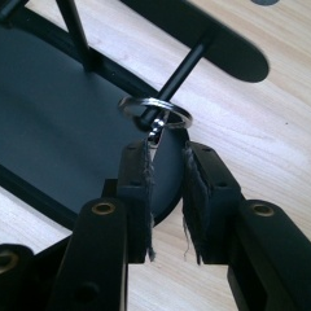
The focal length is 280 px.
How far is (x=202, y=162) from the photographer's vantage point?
0.087 meters

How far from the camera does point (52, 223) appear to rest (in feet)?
0.912

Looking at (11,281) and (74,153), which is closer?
(11,281)

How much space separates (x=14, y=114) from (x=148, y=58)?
151 millimetres

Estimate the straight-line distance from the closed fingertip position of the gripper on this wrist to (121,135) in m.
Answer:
0.183

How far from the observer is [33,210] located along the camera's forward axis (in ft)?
0.911

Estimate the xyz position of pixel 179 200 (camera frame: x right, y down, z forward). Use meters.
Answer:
(0.024, 0.046, 0.288)

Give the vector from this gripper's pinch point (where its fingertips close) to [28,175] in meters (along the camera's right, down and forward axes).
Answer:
(-0.133, 0.014, 0.166)

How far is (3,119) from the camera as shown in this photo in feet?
0.923

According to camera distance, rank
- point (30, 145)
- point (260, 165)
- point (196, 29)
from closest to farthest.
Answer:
1. point (196, 29)
2. point (30, 145)
3. point (260, 165)

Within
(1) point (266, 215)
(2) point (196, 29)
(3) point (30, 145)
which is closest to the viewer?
(1) point (266, 215)

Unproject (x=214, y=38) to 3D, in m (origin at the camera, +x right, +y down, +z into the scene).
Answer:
(0.021, -0.043, 0.104)

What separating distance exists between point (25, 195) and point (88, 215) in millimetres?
237

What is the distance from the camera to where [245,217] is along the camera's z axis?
2.79 inches

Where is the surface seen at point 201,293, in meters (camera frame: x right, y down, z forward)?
(0.046, 0.140, 0.286)

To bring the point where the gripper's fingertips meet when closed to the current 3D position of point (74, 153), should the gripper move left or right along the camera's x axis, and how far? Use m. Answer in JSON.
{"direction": "left", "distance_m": 0.087}

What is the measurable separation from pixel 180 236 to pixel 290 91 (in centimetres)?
19.7

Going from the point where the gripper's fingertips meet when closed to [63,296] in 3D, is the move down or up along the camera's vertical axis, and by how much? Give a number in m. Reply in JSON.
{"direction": "down", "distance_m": 0.017}

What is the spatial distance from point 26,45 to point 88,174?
0.490ft

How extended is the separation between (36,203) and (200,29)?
23.7 centimetres

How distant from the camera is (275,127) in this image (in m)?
0.307

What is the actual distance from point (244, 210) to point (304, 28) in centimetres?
32.5

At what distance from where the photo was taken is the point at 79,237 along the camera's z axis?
0.202 ft

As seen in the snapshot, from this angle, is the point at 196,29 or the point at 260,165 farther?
the point at 260,165

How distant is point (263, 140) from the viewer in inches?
12.00

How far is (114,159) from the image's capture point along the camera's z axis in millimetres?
288

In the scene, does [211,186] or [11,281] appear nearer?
[11,281]
